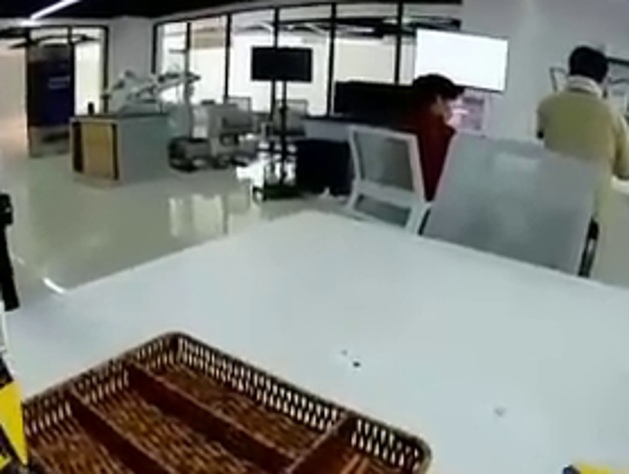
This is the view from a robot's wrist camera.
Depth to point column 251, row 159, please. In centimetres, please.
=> Around 606.5 cm
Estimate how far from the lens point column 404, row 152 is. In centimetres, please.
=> Around 219.2 cm
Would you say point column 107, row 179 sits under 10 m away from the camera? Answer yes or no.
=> Yes
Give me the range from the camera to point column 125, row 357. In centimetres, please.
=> Around 51.5 cm
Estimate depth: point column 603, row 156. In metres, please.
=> Around 2.013 m
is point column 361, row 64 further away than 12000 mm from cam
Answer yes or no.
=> No
